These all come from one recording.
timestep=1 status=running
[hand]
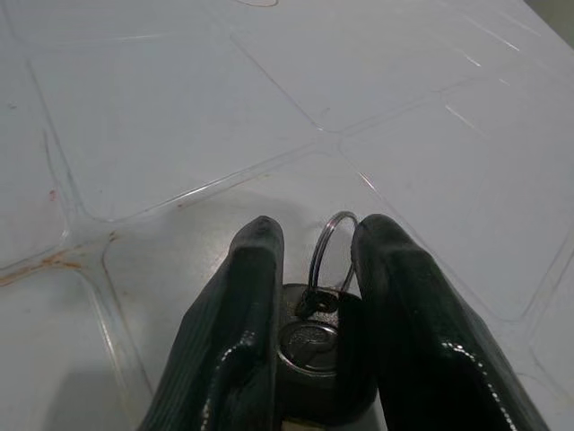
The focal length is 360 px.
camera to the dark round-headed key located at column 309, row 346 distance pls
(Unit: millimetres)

Looks like 88 mm.

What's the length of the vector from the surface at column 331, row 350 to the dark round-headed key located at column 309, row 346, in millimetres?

It comes to 5 mm.

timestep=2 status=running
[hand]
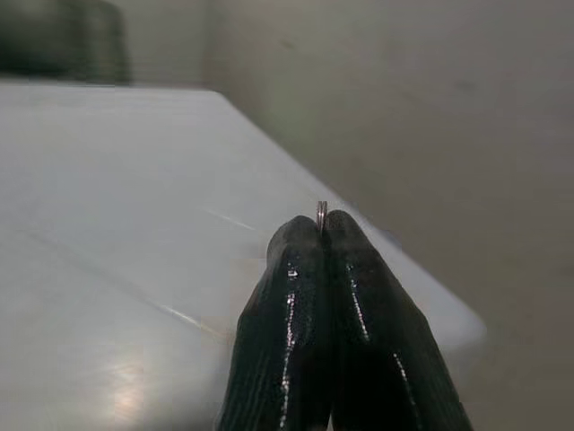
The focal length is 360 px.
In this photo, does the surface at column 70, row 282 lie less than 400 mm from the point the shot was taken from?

Yes.

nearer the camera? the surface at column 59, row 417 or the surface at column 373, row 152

That would be the surface at column 59, row 417.

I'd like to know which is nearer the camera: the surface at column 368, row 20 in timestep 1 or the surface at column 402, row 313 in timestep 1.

The surface at column 402, row 313 in timestep 1 is nearer.

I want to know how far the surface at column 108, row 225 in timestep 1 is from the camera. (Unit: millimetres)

About 113 mm.

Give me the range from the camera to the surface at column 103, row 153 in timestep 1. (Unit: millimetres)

Approximately 132 mm.

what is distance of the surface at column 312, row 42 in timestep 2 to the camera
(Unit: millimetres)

Approximately 935 mm.

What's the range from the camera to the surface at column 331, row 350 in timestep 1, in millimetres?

The surface at column 331, row 350 in timestep 1 sits about 86 mm away.

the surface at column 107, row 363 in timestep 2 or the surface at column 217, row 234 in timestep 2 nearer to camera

The nearer one is the surface at column 107, row 363 in timestep 2.

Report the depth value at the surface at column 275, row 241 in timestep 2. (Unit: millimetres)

Somewhere near 86 mm.

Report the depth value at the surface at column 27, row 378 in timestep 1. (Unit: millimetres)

That's 82 mm.

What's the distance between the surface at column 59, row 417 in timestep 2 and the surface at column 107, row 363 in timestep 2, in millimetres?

~29 mm

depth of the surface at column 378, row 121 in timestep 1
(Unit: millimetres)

198 mm.

